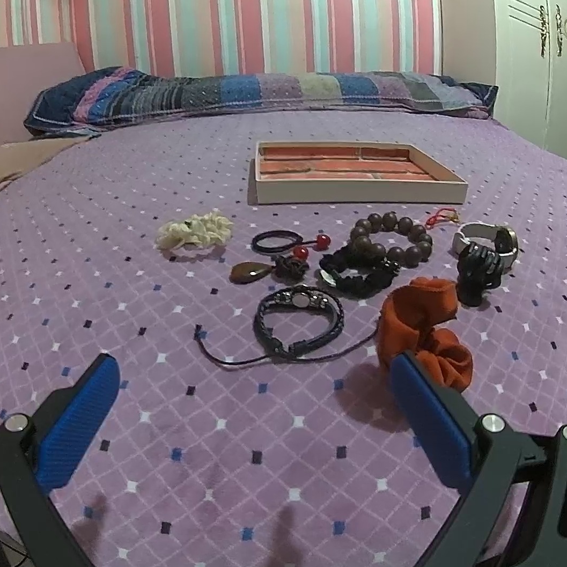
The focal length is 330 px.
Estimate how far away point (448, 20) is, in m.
1.31
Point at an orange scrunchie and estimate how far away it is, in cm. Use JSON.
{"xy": [420, 305], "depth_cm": 17.3}
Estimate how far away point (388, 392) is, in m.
0.20
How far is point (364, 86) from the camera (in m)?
1.19
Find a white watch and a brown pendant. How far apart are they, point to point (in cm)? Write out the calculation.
White watch: pixel (503, 240), depth ≈ 29.1 cm
Brown pendant: pixel (244, 273), depth ≈ 30.6 cm
Gap across the image ≈ 28.9 cm
Depth gap = 30.6 - 29.1 = 1.5 cm
Straight-line distance = sqrt(gap across the image^2 + depth gap^2) = sqrt(28.9^2 + 1.5^2) = 28.9 cm
